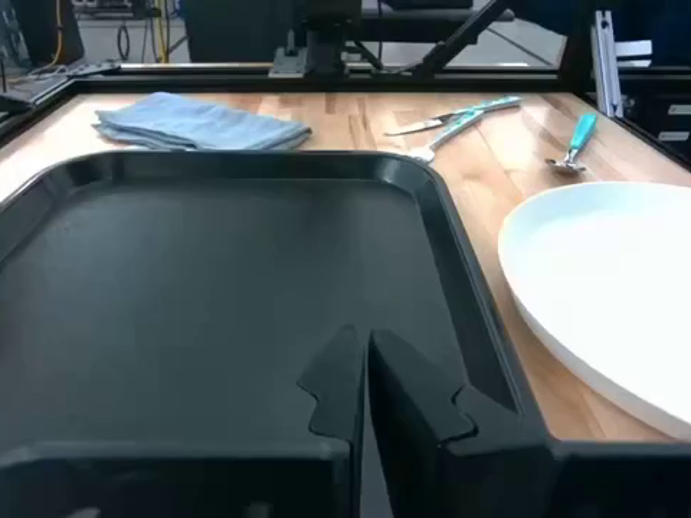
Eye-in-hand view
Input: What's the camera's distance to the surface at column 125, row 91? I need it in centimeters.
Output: 63.8 centimeters.
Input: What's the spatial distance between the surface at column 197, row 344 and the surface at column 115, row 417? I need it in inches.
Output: 2.2 inches.
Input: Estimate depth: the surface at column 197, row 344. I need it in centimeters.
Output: 25.5 centimeters.
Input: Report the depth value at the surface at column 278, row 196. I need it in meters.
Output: 0.399 meters.
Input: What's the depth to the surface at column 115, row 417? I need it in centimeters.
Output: 21.7 centimeters.
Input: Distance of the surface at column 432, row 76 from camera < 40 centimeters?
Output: No.
